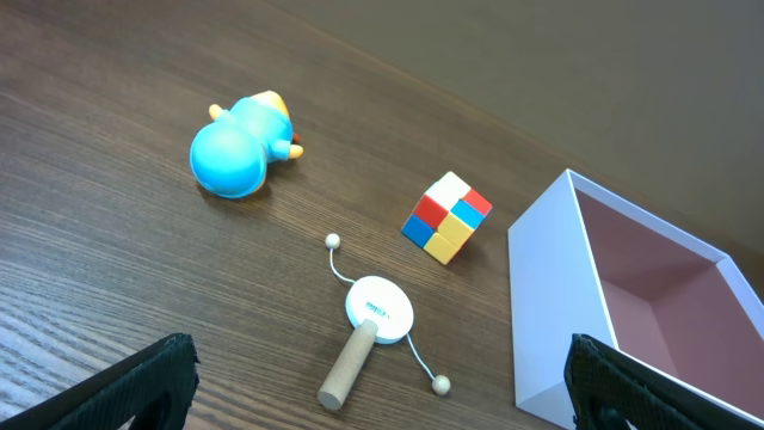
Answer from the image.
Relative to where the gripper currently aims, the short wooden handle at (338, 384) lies 2.4 centimetres to the left and 10.6 centimetres down.
